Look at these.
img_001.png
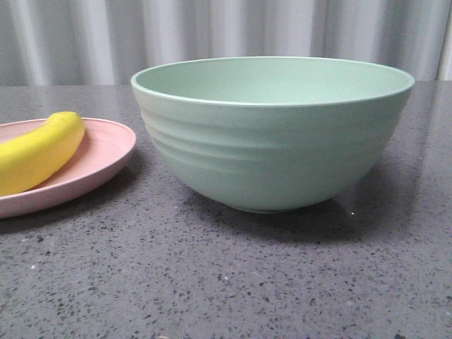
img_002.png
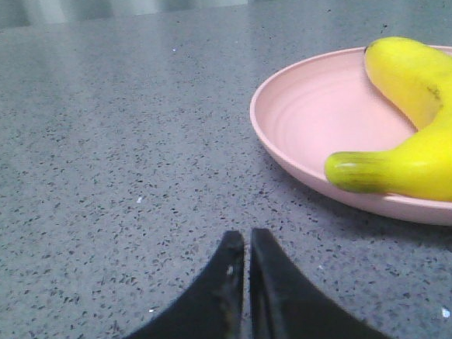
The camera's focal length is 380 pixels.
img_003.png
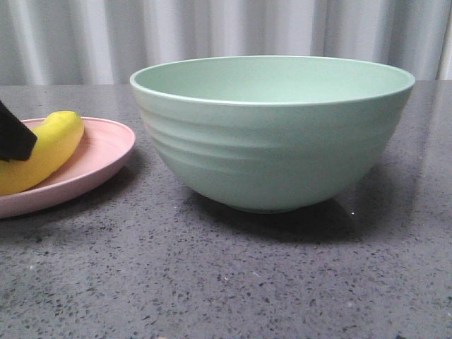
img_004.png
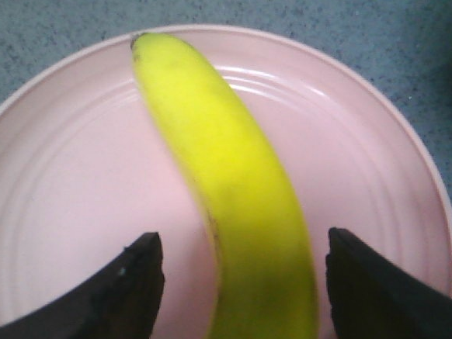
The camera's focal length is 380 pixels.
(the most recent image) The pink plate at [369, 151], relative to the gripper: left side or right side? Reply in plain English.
Going by the photo, right.
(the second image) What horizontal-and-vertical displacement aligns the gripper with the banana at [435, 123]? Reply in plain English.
9.1cm to the right and 2.7cm up to line up with the banana at [435, 123].
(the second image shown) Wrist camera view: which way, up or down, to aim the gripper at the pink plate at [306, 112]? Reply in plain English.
Up, in the image.
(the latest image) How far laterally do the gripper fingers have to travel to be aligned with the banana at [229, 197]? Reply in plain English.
It comes to 0.5cm to the left.
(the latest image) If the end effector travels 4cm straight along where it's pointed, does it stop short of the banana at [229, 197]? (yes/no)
no
